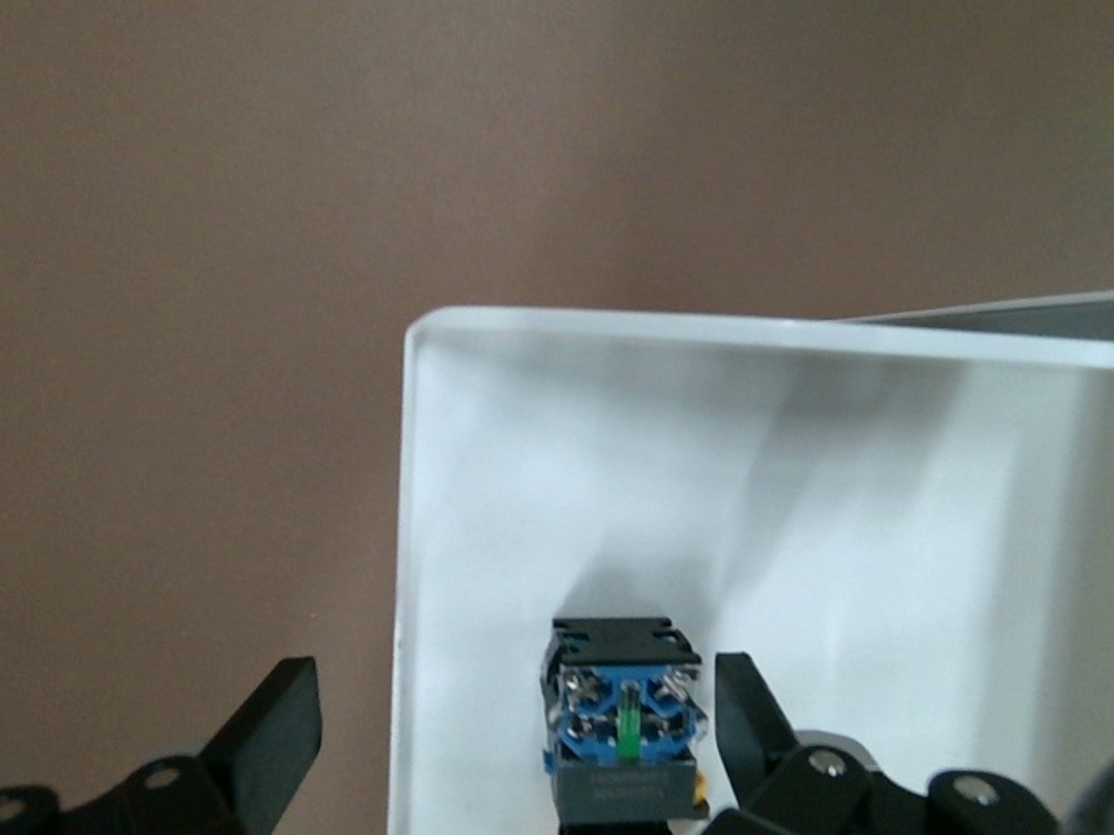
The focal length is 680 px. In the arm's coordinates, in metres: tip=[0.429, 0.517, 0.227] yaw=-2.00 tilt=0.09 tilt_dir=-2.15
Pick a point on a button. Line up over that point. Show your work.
Button: pixel (624, 740)
Where the gripper would land: (515, 644)
Error right in the picture ≈ 0.024 m
Error up in the picture ≈ -0.012 m
Picture right, in the arm's axes = (cos(yaw), sin(yaw)) = (cos(-2.00), sin(-2.00)) = (-0.416, -0.909)
Picture up, in the arm's axes = (-sin(yaw), cos(yaw)) = (0.909, -0.416)
Move = error right × picture right + error up × picture up = 0.024 × (-0.416, -0.909) + (-0.012) × (0.909, -0.416) = (-0.021, -0.017) m
New position = tip + move = (0.429, 0.517) + (-0.021, -0.017) = (0.408, 0.500) m
Distance to move = √((-0.021)² + (-0.017)²) = 0.027 m
Lined up before the move (within 0.02 m)? 0.027 ≥ 0.02, so no
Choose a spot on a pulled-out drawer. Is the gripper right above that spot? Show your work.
Pulled-out drawer: pixel (523, 453)
Where the gripper would land: (515, 644)
Error right in the picture ≈ 0.003 m
Error up in the picture ≈ 0.051 m
Picture right, in the arm's axes = (cos(yaw), sin(yaw)) = (cos(-2.00), sin(-2.00)) = (-0.416, -0.909)
Picture up, in the arm's axes = (-sin(yaw), cos(yaw)) = (0.909, -0.416)
Move = error right × picture right + error up × picture up = 0.003 × (-0.416, -0.909) + 0.051 × (0.909, -0.416) = (0.045, -0.024) m
New position = tip + move = (0.429, 0.517) + (0.045, -0.024) = (0.474, 0.493) m
Distance to move = √(0.045² + (-0.024)²) = 0.051 m
Lined up (within 0.02 m)? 0.051 ≥ 0.02, so no
